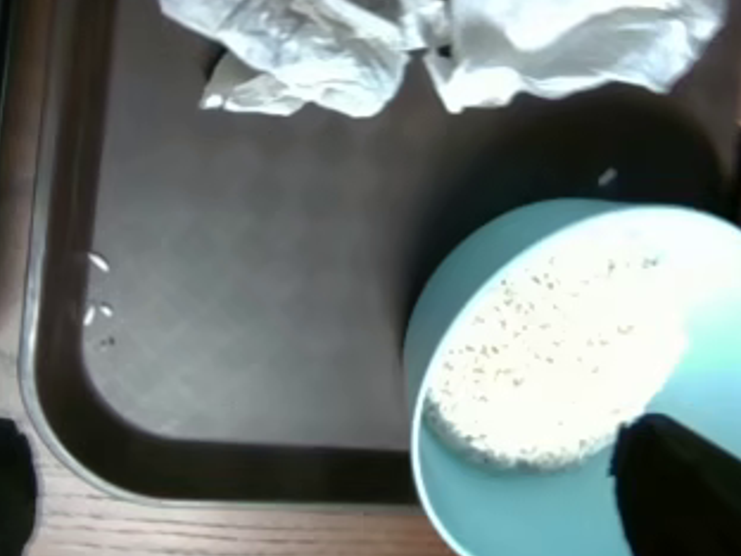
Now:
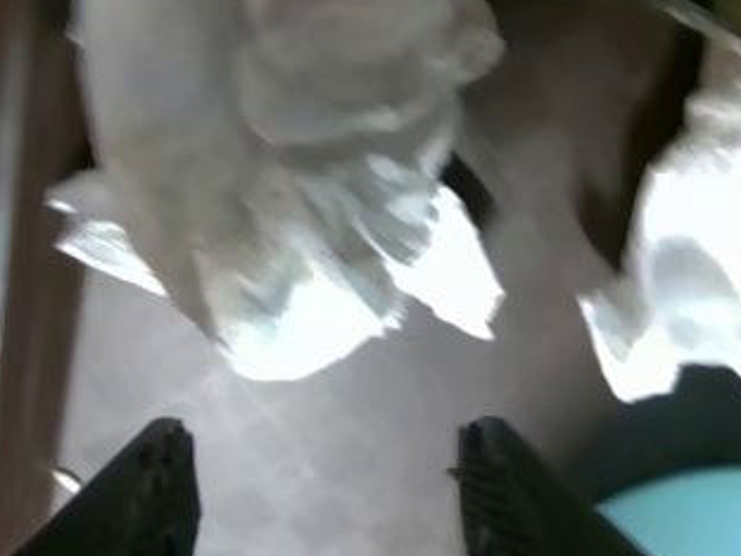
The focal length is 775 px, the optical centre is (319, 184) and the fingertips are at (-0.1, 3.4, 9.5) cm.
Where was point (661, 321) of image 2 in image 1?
[469, 61]
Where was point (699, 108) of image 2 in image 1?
out of view
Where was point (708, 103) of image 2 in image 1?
out of view
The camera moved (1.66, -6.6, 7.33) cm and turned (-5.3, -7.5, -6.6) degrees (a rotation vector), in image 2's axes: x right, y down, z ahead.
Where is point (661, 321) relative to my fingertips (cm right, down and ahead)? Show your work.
In image 1: (469, 61)
Lens distortion: small
With the camera's turn undone = (469, 61) rotated by (5.3, 7.5, 6.6) degrees = (600, 6)
Parallax in y = 6 − 321 = -315 px
Pixels from centre = 6 − 184 = -178 px
Depth = (focal length × move down − pixels from centre × move ahead) / parallax = (775 × (-6.6) − (-178) × 7.33) / (-315) = (-5115 − (-1304.74)) / (-315) = -3810.26 / (-315) = 12.1 cm
Right of the camera = (x − centre x) × depth / focal length = (661 − 319) × 12.1 / 775 = 5.3 cm
Down from the camera = (y − centre y) × depth / focal length = (321 − 184) × 12.1 / 775 = 2.1 cm
From the fingertips = (right, down, depth) − fingertips = (5.3, 2.1, 12.1) − (-0.1, 3.4, 9.5) = (5.4, -1.3, 2.6) cm
Between the fingers? no
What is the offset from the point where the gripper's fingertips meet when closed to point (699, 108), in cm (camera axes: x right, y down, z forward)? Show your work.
In image 1: out of view, so can't triangulate
Depth ≈ 11.7 cm
Right of the camera = (x − centre x) × depth / focal length = (699 − 319) × 11.7 / 775 = 5.7 cm
Down from the camera = (y − centre y) × depth / focal length = (108 − 184) × 11.7 / 775 = -1.1 cm
From the fingertips = (right, down, depth) − fingertips = (5.7, -1.1, 11.7) − (-0.1, 3.4, 9.5) = (5.8, -4.5, 2.2) cm
Between the fingers? no
